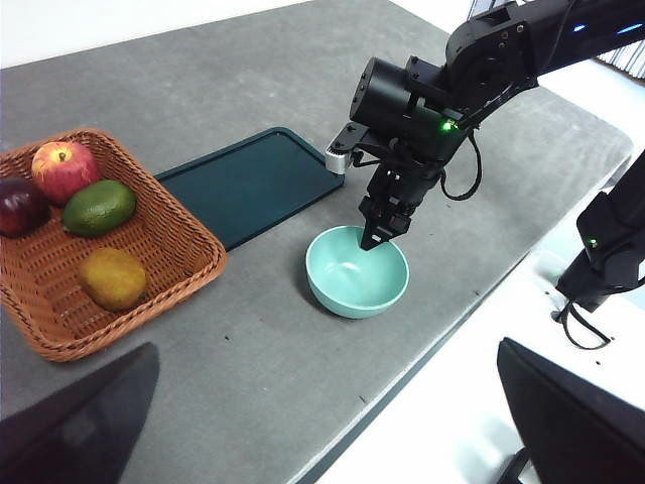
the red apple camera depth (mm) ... 521
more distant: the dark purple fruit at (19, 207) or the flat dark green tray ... flat dark green tray
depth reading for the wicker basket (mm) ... 528
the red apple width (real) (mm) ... 70
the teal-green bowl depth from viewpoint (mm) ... 571
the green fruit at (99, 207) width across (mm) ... 56
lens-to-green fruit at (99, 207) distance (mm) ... 516
